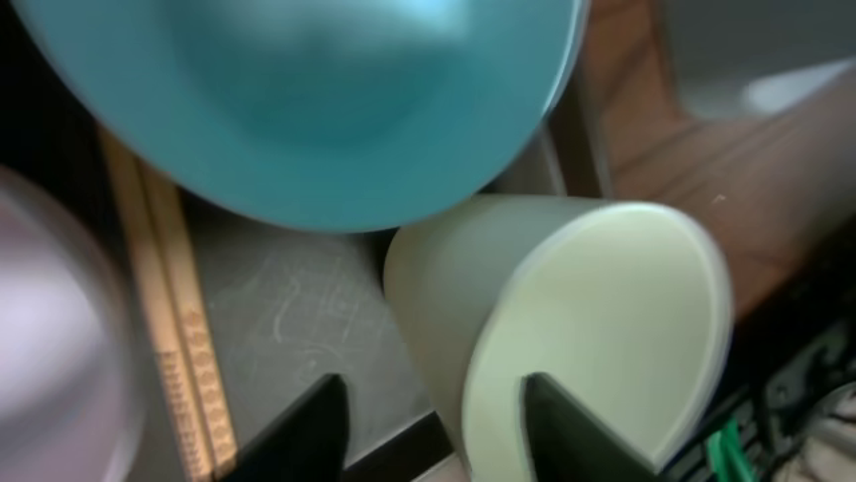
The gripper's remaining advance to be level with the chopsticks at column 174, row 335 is forty-one millimetres.
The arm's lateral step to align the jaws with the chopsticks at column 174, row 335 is eighty-two millimetres to the left.
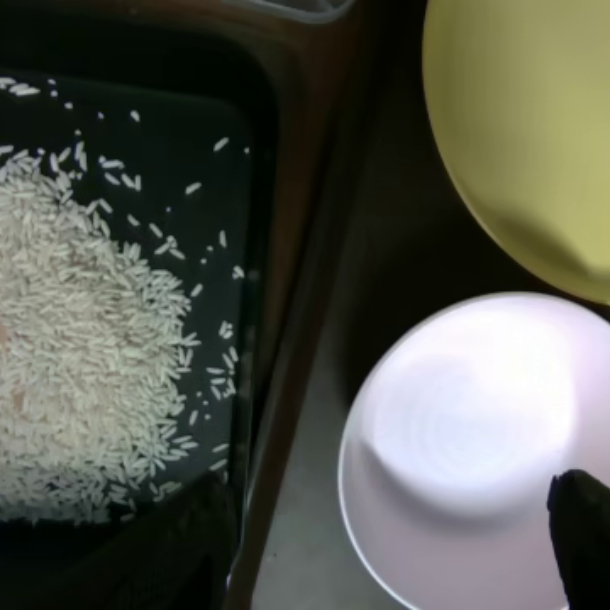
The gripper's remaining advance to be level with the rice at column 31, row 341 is one hundred millimetres.
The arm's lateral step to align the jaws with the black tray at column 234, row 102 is fifty-eight millimetres to the left.
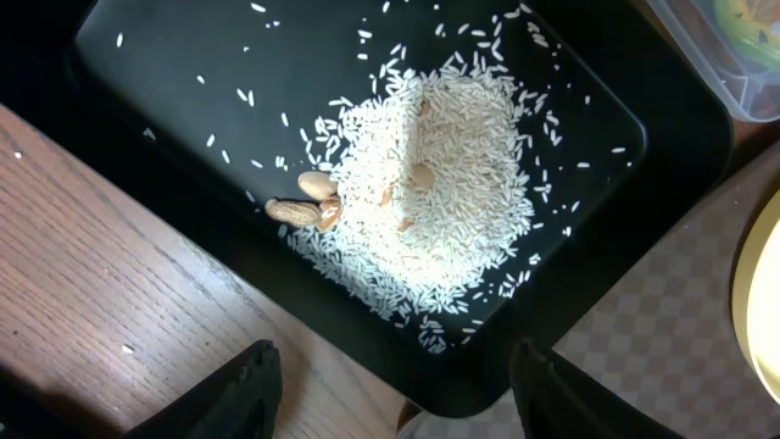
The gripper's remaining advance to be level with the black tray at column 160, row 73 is one hundred twenty-seven millimetres.
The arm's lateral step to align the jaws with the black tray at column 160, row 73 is one hundred ten millimetres to the left.
